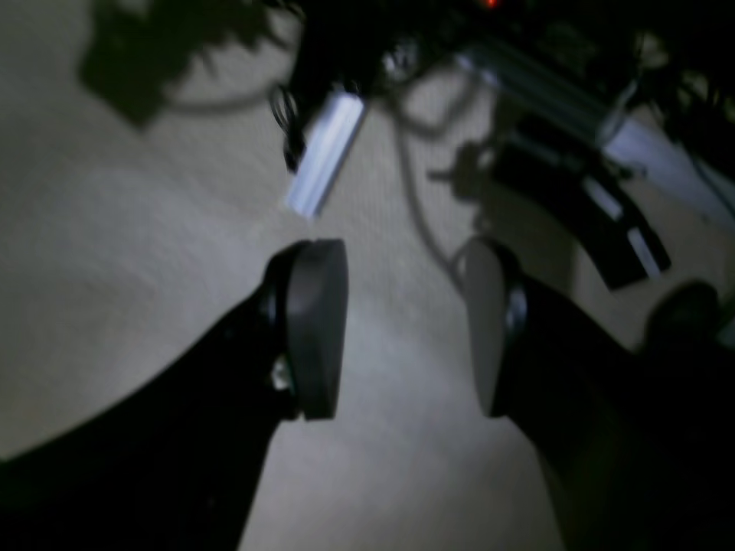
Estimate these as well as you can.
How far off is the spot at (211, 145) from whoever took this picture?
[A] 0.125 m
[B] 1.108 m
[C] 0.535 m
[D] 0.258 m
[D]
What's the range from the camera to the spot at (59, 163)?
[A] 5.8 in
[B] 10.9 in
[B]
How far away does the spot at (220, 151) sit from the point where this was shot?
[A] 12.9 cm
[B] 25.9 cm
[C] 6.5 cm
[B]
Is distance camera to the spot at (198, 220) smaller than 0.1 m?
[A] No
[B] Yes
[A]
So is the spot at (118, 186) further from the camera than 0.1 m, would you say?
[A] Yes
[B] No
[A]
